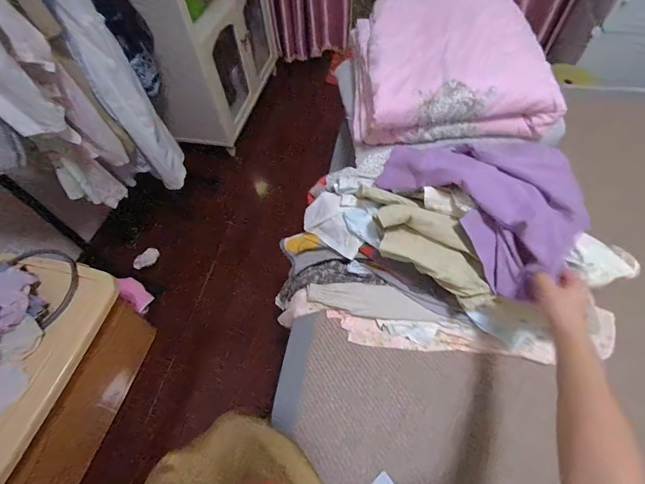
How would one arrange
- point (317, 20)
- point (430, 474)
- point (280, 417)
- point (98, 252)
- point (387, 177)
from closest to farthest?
point (430, 474), point (280, 417), point (387, 177), point (98, 252), point (317, 20)

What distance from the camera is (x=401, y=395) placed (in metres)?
0.66

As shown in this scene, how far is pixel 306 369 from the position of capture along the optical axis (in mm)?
679

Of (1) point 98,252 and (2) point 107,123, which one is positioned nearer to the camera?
(2) point 107,123

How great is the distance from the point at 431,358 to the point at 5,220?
1.32m

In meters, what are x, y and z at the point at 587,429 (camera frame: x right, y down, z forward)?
(0.276, 0.196, 0.336)

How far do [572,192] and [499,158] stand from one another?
13.3 centimetres

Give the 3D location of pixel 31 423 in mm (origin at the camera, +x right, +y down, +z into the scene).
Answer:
(-712, 444, 788)

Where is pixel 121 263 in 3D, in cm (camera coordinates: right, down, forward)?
(-86.7, 9.4, 139.3)

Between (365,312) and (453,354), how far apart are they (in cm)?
20.0

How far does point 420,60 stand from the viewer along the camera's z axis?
0.73m

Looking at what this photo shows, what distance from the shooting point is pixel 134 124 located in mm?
952

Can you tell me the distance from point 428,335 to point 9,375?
1.10 meters

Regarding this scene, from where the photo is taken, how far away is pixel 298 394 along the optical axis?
65.9 centimetres

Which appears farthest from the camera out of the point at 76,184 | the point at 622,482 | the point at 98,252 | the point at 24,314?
the point at 98,252

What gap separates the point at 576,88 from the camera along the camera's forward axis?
1576mm

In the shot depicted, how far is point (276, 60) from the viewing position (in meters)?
2.16

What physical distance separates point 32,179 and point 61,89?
0.34 m

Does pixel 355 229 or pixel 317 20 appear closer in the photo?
pixel 355 229

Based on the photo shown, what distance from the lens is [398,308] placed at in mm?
698

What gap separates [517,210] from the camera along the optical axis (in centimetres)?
52.4

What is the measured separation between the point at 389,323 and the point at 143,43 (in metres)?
1.18

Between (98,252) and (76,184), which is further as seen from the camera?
(98,252)
